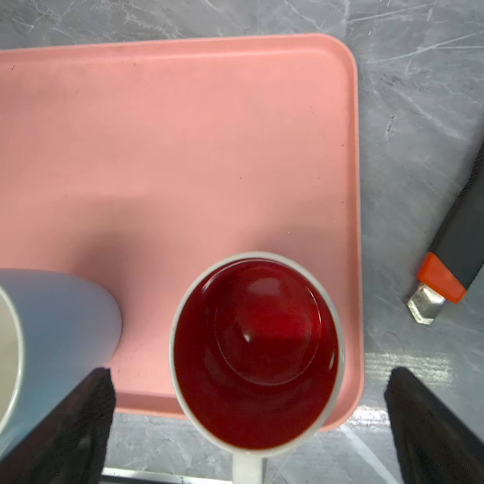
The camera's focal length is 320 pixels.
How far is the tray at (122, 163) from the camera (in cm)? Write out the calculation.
Real size ≈ 27.6 cm
Edge pixels: (116, 44), (125, 412)
Size in the image = √((125 − 116)² + (412 − 44)²) = 368 px
Depth = focal length × real size / size in the image = 320 × 27.6 / 368 = 24.0 cm
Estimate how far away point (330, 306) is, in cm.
14.8
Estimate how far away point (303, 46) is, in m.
0.26
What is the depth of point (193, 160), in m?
0.26
